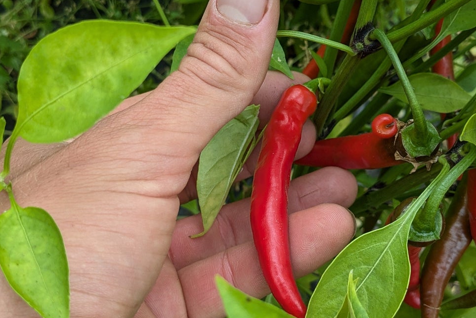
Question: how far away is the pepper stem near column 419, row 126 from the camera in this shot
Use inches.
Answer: 11.2 inches

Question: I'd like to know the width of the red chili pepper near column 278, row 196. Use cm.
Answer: 1.5 centimeters

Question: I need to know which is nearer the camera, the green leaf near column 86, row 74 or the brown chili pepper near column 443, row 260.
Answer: the green leaf

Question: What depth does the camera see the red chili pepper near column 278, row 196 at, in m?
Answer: 0.327 meters

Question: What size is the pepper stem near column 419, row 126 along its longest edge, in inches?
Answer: 1.9 inches

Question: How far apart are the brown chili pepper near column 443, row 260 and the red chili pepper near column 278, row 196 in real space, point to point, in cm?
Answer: 7.5 centimeters

